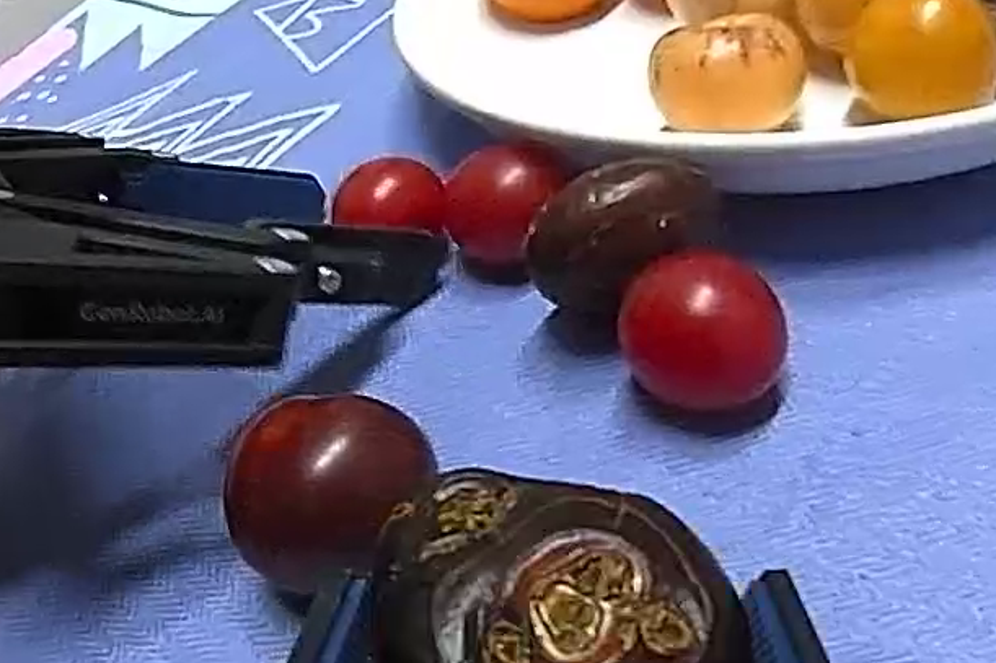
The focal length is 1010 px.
Q1. If the arm picks up the red tomato at (700, 326) and sets it down on the dark fruit at (320, 473), is its sideways motion in the image rightward?
[A] yes [B] no
A1. [B] no

Q2. Trading the positions of the red tomato at (700, 326) and the dark fruit at (320, 473), which of them, the dark fruit at (320, 473) or the red tomato at (700, 326), moves to the left?
[A] the red tomato [B] the dark fruit
A2. [A] the red tomato

Q3. If this photo were turned upside down, which would then appear higher in it: the dark fruit at (320, 473) or the red tomato at (700, 326)?
[A] the red tomato [B] the dark fruit
A3. [B] the dark fruit

